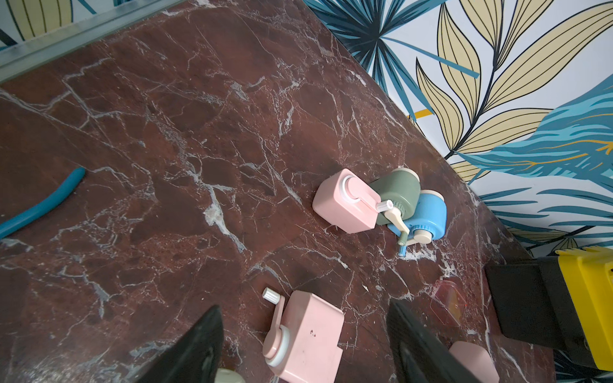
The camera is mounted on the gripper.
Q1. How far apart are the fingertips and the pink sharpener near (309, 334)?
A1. That's about 6.1 inches.

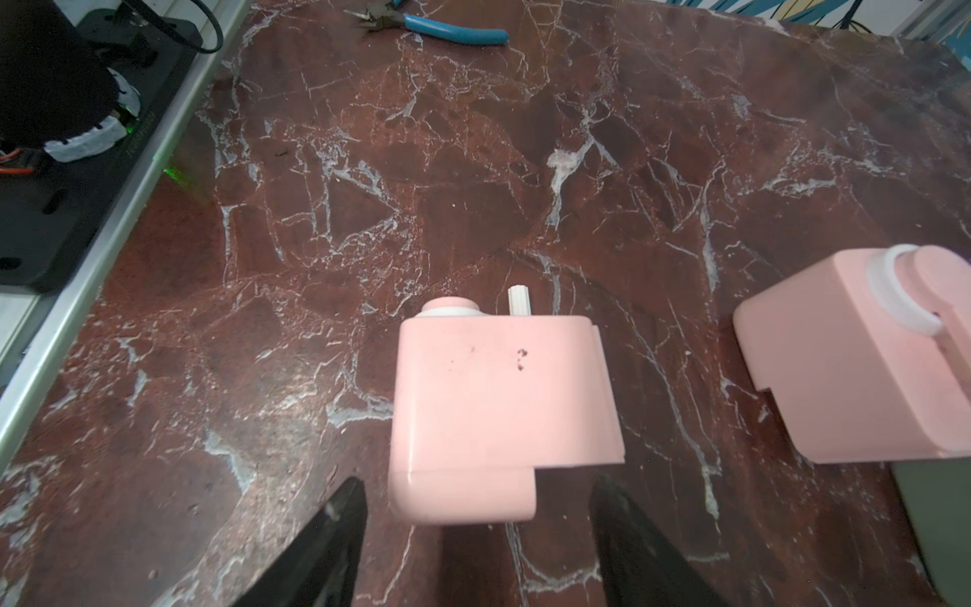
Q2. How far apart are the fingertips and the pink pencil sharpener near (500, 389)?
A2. That's about 1.2 inches.

